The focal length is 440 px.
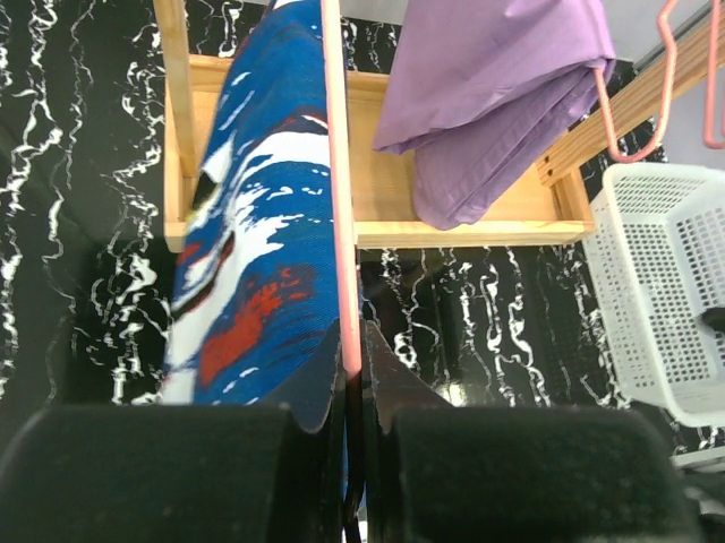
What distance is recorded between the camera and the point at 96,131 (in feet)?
1.70

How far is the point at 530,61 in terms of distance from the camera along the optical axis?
289 mm

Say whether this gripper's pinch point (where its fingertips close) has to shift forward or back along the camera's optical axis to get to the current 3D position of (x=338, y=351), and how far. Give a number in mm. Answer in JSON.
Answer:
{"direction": "back", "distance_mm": 37}

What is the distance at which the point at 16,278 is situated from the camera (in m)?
0.45

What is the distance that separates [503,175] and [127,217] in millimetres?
410

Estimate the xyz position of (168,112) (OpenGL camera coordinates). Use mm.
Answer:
(-222, 185, -497)

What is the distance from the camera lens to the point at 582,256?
0.67 metres

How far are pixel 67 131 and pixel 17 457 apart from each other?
1.976 feet

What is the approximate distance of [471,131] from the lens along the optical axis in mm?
379

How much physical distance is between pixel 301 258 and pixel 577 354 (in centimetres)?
55.2

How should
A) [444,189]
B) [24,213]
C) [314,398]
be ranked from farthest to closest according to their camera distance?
[24,213], [444,189], [314,398]

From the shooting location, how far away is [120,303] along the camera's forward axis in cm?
47.1

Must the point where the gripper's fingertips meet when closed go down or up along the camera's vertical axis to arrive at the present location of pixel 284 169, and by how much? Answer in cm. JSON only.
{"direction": "up", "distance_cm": 6.9}

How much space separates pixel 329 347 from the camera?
0.12 m

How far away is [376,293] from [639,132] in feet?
2.01

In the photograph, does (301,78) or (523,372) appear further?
(523,372)

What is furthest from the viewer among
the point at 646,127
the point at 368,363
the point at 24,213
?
the point at 646,127

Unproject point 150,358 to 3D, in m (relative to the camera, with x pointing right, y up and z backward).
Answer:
(-0.226, -0.087, -0.464)

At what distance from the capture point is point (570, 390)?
596mm

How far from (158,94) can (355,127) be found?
0.844ft

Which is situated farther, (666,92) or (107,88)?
(107,88)

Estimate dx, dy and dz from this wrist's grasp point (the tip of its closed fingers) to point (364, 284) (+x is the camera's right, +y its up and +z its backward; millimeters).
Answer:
(2, 8, -407)

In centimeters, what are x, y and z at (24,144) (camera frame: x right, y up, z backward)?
(-38.3, 14.8, -49.2)

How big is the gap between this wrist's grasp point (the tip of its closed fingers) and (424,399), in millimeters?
68

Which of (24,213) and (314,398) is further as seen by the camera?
(24,213)

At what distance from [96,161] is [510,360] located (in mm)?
566

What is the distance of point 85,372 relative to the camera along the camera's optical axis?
0.44 metres
